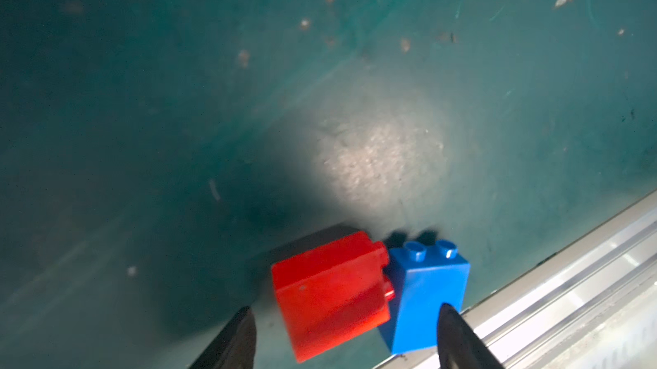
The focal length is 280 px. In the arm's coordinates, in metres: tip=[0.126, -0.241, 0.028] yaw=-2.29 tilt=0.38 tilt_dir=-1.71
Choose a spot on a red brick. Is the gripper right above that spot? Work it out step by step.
Red brick: pixel (330, 292)
Going straight down, the gripper lands at: (336, 296)
Gap right in the image ≈ -0.002 m
Gap up in the image ≈ 0.001 m
Image right, in the arm's axes = (cos(yaw), sin(yaw)) = (cos(-2.29), sin(-2.29)) = (-0.659, -0.752)
Image up, in the arm's axes = (-sin(yaw), cos(yaw)) = (0.752, -0.659)
Move = gap right * image right + gap up * image up = -0.002 * (-0.659, -0.752) + 0.001 * (0.752, -0.659) = (0.002, 0.001) m
Target = tip + move = (0.126, -0.241) + (0.002, 0.001) = (0.128, -0.240) m
Distance to move = sqrt(0.002^2 + 0.001^2) = 0.002 m
Lined up (within 0.02 m)? 0.002 < 0.02, so yes
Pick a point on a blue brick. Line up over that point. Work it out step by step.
Blue brick: pixel (426, 296)
Going straight down, the gripper lands at: (336, 296)
Gap right in the image ≈ 0.038 m
Gap up in the image ≈ -0.010 m
Image right, in the arm's axes = (cos(yaw), sin(yaw)) = (cos(-2.29), sin(-2.29)) = (-0.659, -0.752)
Image up, in the arm's axes = (-sin(yaw), cos(yaw)) = (0.752, -0.659)
Move = gap right * image right + gap up * image up = 0.038 * (-0.659, -0.752) + (-0.010) * (0.752, -0.659) = (-0.033, -0.022) m
Target = tip + move = (0.126, -0.241) + (-0.033, -0.022) = (0.093, -0.263) m
Distance to move = sqrt((-0.033)^2 + (-0.022)^2) = 0.040 m
Lined up to begin with (within 0.02 m)? 0.040 >= 0.02, so no
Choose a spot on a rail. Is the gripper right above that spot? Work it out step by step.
Rail: pixel (597, 271)
Going straight down, the gripper lands at: (336, 296)
Gap right in the image ≈ 0.181 m
Gap up in the image ≈ -0.045 m (as if seen from straight overhead; perspective puts the point's pixel above the landing spot)
Image right, in the arm's axes = (cos(yaw), sin(yaw)) = (cos(-2.29), sin(-2.29)) = (-0.659, -0.752)
Image up, in the arm's axes = (-sin(yaw), cos(yaw)) = (0.752, -0.659)
Move = gap right * image right + gap up * image up = 0.181 * (-0.659, -0.752) + (-0.045) * (0.752, -0.659) = (-0.153, -0.106) m
Target = tip + move = (0.126, -0.241) + (-0.153, -0.106) = (-0.027, -0.347) m
Distance to move = sqrt((-0.153)^2 + (-0.106)^2) = 0.186 m
Lined up (within 0.02 m)? 0.186 >= 0.02, so no
